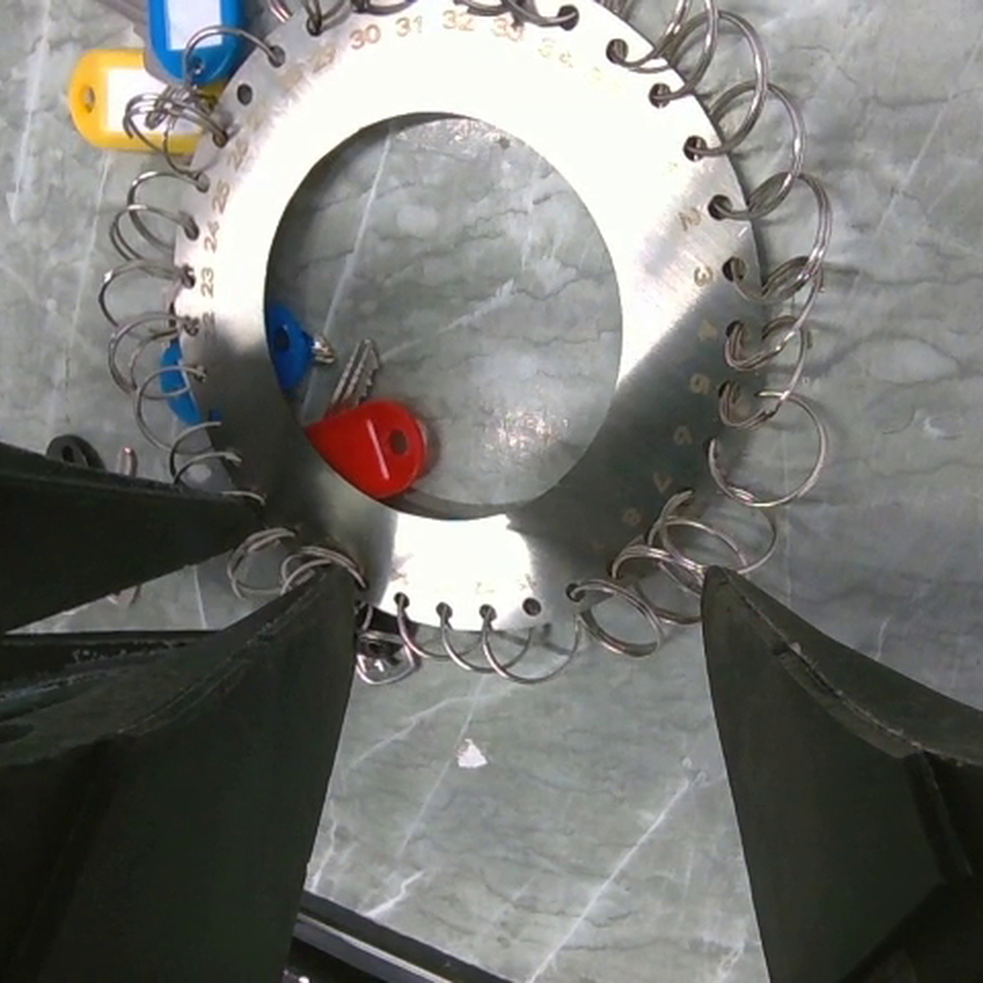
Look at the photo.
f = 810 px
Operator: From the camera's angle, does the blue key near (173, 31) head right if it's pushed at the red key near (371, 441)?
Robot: Yes
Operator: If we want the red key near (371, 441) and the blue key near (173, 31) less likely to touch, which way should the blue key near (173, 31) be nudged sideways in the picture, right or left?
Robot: Left
